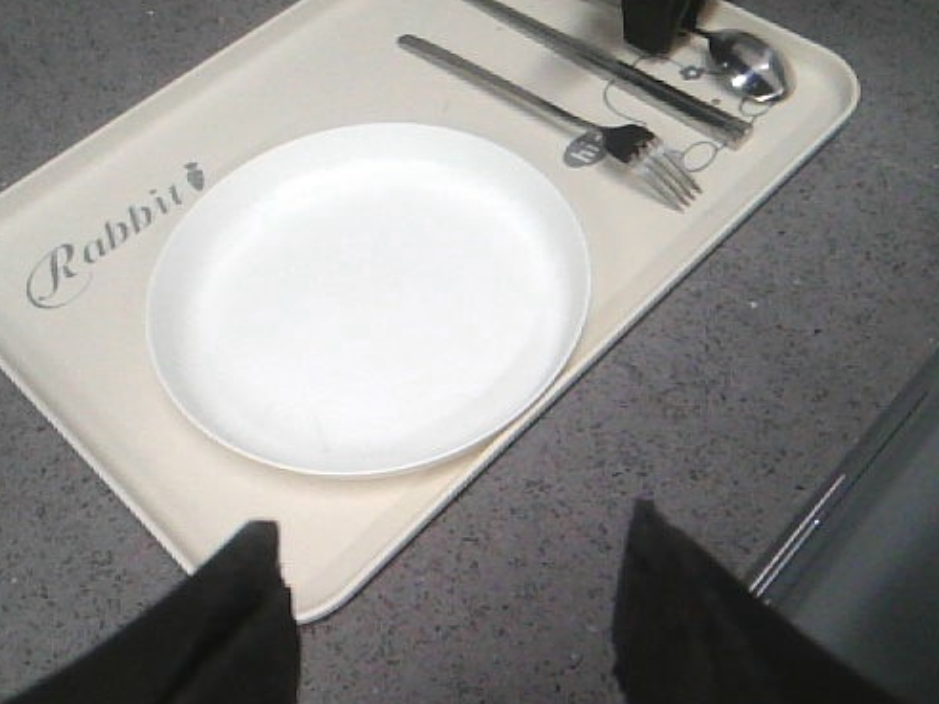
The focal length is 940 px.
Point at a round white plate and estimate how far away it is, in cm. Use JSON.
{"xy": [371, 295], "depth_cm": 40.3}
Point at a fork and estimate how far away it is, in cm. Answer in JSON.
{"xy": [635, 146], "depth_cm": 43.3}
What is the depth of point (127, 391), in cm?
38.8
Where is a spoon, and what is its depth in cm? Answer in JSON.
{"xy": [750, 66], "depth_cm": 45.9}
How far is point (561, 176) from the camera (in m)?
0.438
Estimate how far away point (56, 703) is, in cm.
7.6
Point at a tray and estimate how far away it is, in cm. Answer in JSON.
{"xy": [39, 272], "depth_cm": 42.7}
